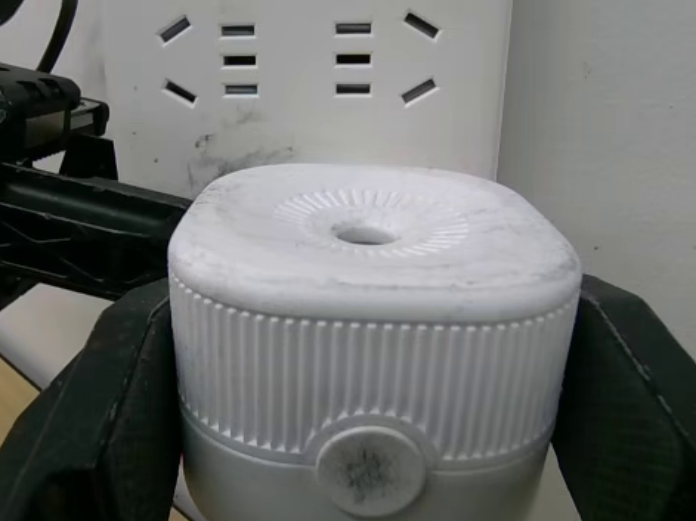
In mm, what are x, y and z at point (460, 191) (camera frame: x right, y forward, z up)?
(20, 104, 12)

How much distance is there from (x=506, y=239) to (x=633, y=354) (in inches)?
0.82

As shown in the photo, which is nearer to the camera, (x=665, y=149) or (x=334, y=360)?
(x=334, y=360)

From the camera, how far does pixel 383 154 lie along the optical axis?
0.398ft

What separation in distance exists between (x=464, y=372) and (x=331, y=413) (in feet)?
0.052

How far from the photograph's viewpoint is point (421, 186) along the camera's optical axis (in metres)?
0.104

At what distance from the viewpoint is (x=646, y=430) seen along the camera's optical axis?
0.066 meters

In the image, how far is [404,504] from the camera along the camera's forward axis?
72mm

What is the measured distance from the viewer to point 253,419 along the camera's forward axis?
7.0cm

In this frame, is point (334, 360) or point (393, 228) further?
point (393, 228)

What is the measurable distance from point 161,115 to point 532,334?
0.091m

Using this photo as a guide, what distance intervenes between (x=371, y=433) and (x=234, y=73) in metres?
0.080

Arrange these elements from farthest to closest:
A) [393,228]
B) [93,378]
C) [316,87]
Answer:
[316,87]
[393,228]
[93,378]

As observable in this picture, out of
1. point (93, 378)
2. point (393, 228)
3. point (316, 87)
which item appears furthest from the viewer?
point (316, 87)

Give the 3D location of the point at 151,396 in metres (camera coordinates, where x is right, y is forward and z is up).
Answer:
(-0.024, 0.071, -0.017)

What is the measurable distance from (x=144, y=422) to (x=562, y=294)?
5.2cm

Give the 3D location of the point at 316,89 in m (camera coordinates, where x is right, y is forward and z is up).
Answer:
(-0.006, 0.117, 0.035)

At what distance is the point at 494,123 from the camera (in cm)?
11.8

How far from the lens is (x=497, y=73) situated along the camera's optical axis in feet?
0.371

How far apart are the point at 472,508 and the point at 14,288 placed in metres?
0.105

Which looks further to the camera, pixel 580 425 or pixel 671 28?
pixel 671 28

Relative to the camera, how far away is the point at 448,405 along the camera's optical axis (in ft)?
0.227

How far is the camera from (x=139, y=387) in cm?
6.7
